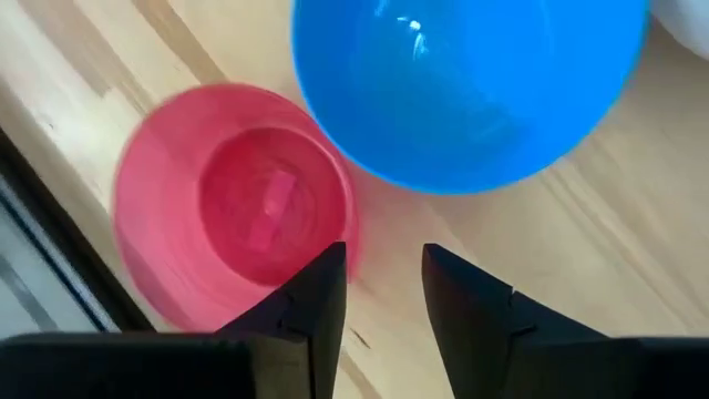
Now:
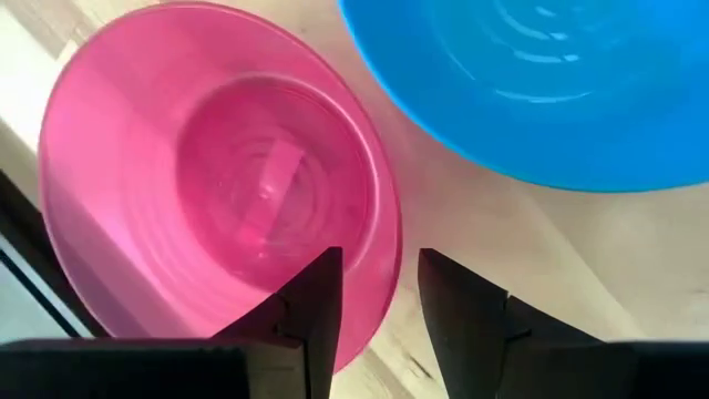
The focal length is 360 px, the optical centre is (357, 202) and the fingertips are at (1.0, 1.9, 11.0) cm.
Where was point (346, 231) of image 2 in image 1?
[326, 235]
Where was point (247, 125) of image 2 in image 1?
[253, 161]
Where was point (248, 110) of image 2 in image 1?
[254, 150]
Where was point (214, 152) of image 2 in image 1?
[228, 183]
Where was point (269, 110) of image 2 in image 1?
[270, 149]
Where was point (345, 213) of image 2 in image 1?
[325, 222]
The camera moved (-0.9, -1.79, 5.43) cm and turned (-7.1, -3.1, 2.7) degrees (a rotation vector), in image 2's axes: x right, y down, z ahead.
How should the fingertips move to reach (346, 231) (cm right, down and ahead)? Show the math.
In image 1: (326, 235)
Lens distortion: small
With the camera's turn undone = (326, 235) rotated by (7.1, 3.1, -2.7) degrees = (346, 191)
Disparity in y = 191 - 231 = -40 px
Pixels from centre = 191 - 202 = -11 px
Depth = (focal length * move down - pixels from centre * move ahead) / disparity = (360 * (-1.79) - (-11) * 5.43) / (-40) = (-644.4 - (-59.73)) / (-40) = -584.67 / (-40) = 14.6 cm
Right of the camera = (x - centre x) * depth / focal length = (346 - 357) * 14.6 / 360 = -0.4 cm
Down from the camera = (y - centre y) * depth / focal length = (231 - 202) * 14.6 / 360 = 1.2 cm
Offset = (right, down, depth) - fingertips = (-0.4, 1.2, 14.6) - (1.0, 1.9, 11.0) = (-1.4, -0.7, 3.6) cm
Between the fingers? no
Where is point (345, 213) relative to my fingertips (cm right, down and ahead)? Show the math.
In image 1: (325, 222)
Lens distortion: small
With the camera's turn undone = (325, 222) rotated by (7.1, 3.1, -2.7) degrees = (344, 178)
Disparity in y = 178 - 213 = -35 px
Pixels from centre = 178 - 202 = -24 px
Depth = (focal length * move down - pixels from centre * move ahead) / disparity = (360 * (-1.79) - (-24) * 5.43) / (-35) = (-644.4 - (-130.32)) / (-35) = -514.08 / (-35) = 14.7 cm
Right of the camera = (x - centre x) * depth / focal length = (345 - 357) * 14.7 / 360 = -0.5 cm
Down from the camera = (y - centre y) * depth / focal length = (213 - 202) * 14.7 / 360 = 0.4 cm
Offset = (right, down, depth) - fingertips = (-0.5, 0.4, 14.7) - (1.0, 1.9, 11.0) = (-1.5, -1.5, 3.7) cm
Between the fingers? no
